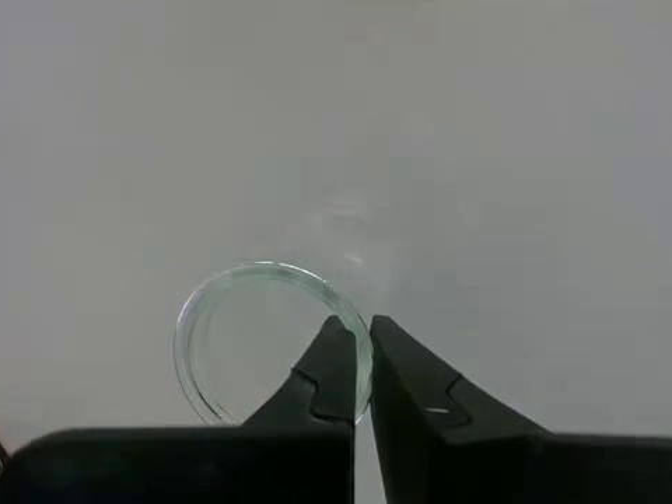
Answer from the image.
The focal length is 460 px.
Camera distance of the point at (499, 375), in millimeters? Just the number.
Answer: 270
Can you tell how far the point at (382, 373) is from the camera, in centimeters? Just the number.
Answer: 8.5
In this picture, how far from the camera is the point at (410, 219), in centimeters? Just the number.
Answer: 27.7
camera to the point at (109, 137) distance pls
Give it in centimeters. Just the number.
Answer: 32.4
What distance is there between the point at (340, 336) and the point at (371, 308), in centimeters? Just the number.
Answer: 19.8
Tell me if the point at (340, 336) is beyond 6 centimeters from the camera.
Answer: yes
